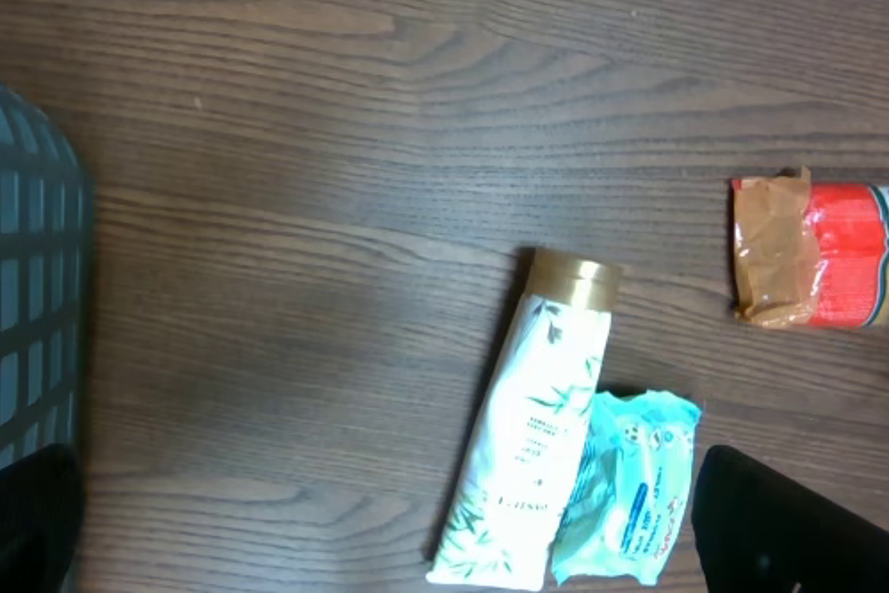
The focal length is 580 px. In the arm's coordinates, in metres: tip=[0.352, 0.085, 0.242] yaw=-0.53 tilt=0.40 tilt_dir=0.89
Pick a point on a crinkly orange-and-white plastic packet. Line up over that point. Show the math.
Crinkly orange-and-white plastic packet: pixel (838, 243)
Where the gripper would land: (351, 307)
Error right in the picture ≈ 0.279 m
Error up in the picture ≈ 0.040 m
Picture right, in the arm's axes = (cos(yaw), sin(yaw)) = (cos(-0.53), sin(-0.53)) = (0.863, -0.506)
Picture up, in the arm's axes = (-sin(yaw), cos(yaw)) = (0.506, 0.863)
Move = error right · picture right + error up · picture up = 0.279 · (0.863, -0.506) + 0.040 · (0.506, 0.863) = (0.261, -0.107) m
Target = tip + move = (0.352, 0.085) + (0.261, -0.107) = (0.613, -0.022) m
Distance to move = √(0.261² + (-0.107)²) = 0.282 m
Lined up already (within 0.02 m)? 0.282 ≥ 0.02, so no
